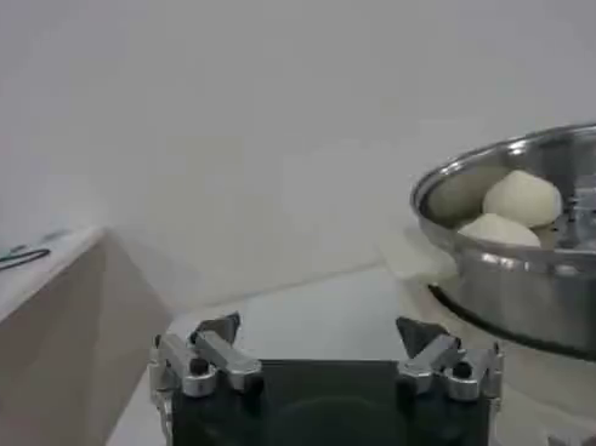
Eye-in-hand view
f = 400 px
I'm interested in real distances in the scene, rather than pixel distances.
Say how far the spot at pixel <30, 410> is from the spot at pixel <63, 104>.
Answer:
Approx. 69.4 cm.
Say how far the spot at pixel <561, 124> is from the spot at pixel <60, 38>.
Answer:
Approx. 81.8 cm.
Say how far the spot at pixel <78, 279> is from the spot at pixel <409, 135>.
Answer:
Approx. 67.5 cm.
